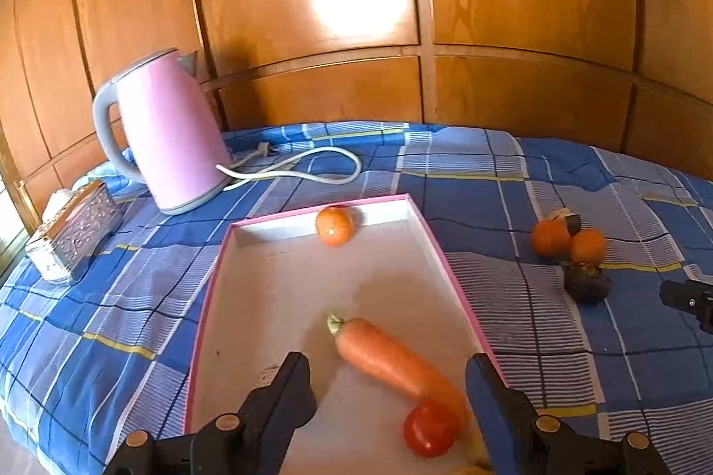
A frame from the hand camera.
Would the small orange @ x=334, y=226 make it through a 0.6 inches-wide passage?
no
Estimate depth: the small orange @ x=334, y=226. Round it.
It's roughly 30 centimetres from the lens.
